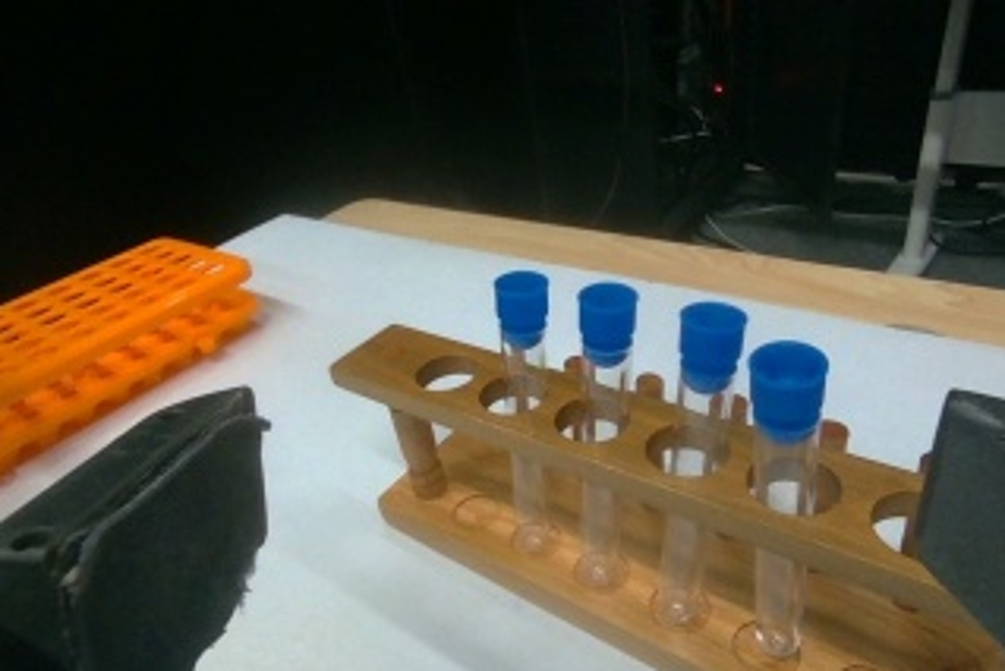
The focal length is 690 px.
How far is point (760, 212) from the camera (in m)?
2.005
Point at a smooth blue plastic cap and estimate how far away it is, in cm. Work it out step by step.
Position in the image: (521, 288)
Opposite edges: (521, 272), (521, 348)
Size in pixels = 348 - 272 = 76 px
Physical size ≈ 2.2 cm
Depth = focal length × physical size / size in pixels = 690 × 2.2 / 76 = 20.0 cm
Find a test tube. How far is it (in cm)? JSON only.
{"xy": [786, 367], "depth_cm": 14.8}
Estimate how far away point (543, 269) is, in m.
0.485
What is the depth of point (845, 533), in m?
0.158
